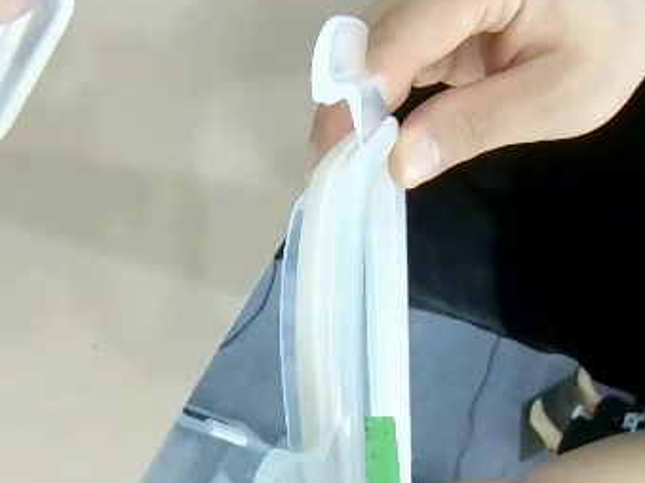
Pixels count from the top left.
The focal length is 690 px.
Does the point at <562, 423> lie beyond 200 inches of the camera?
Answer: no
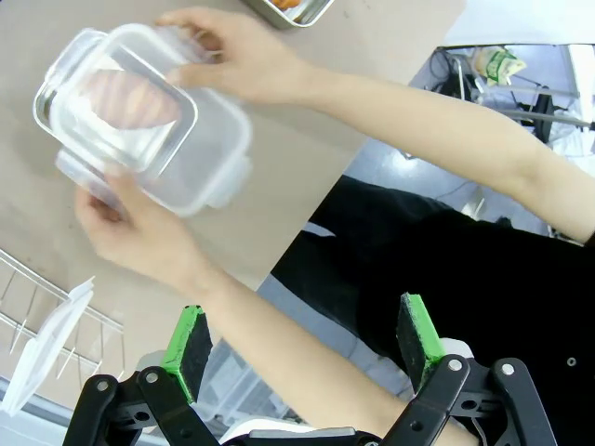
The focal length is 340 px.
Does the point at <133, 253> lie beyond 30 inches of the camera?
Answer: no
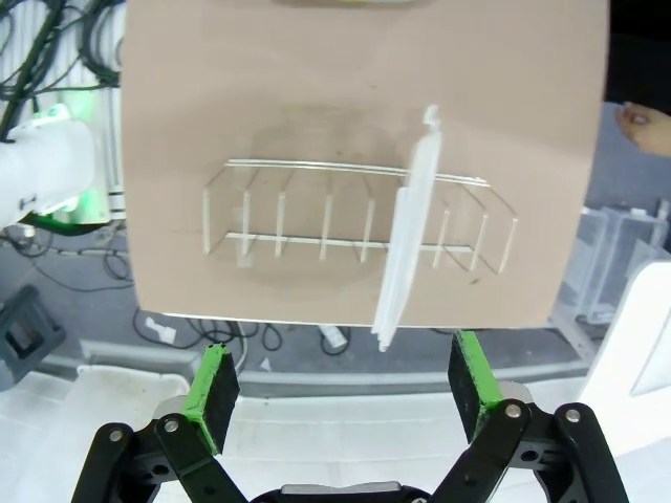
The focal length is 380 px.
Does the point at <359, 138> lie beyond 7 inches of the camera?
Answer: yes
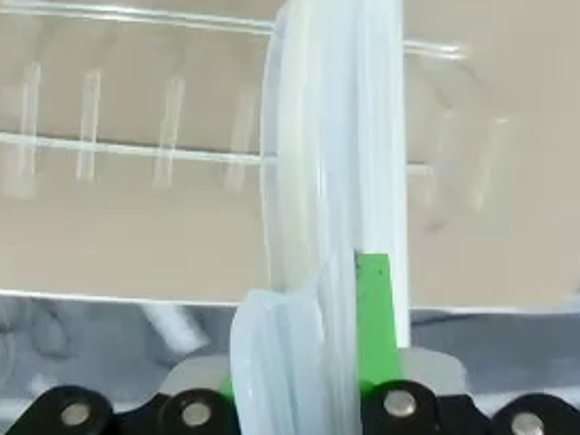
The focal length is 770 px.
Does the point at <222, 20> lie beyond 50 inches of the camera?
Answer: no
